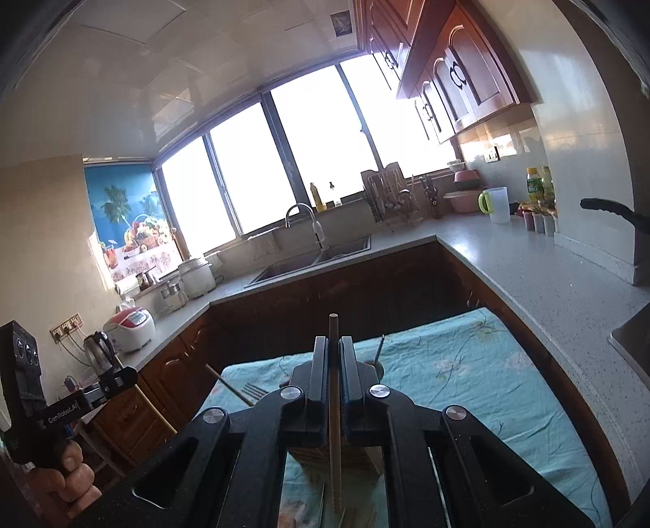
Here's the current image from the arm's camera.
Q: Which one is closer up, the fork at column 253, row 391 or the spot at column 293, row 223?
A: the fork at column 253, row 391
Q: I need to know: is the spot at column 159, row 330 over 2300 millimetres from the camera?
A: no
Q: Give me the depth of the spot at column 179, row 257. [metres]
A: 2.165 metres
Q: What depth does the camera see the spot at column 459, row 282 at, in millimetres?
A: 948 millimetres
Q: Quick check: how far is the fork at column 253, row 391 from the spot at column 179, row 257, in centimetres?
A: 211.2 centimetres
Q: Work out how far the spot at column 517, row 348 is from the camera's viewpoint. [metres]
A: 0.385 metres
